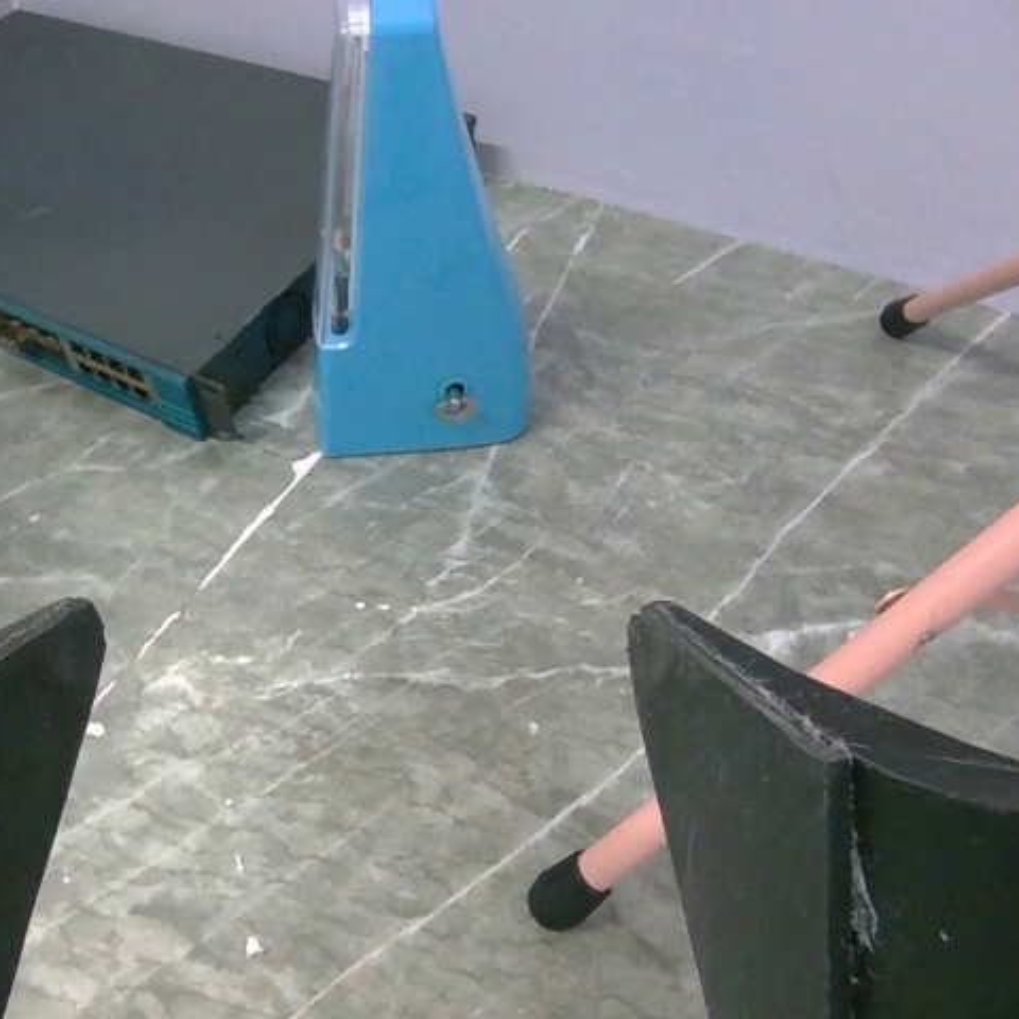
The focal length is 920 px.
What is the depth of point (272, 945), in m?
0.32
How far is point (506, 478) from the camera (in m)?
0.45
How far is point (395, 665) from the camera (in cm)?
38.7
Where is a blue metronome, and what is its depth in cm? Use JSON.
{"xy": [417, 277], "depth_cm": 39.9}
